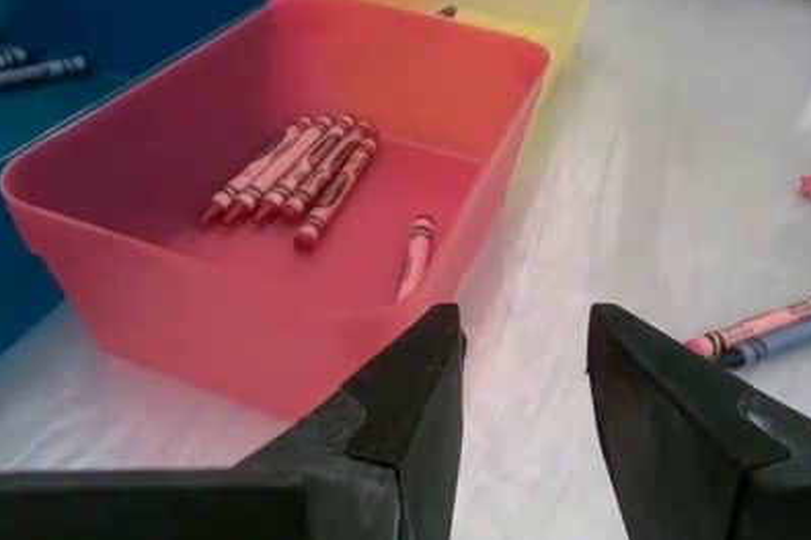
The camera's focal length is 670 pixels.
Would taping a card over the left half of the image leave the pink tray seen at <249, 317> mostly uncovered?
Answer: no
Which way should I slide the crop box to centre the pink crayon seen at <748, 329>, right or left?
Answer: right
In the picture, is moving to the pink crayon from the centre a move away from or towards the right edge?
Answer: towards
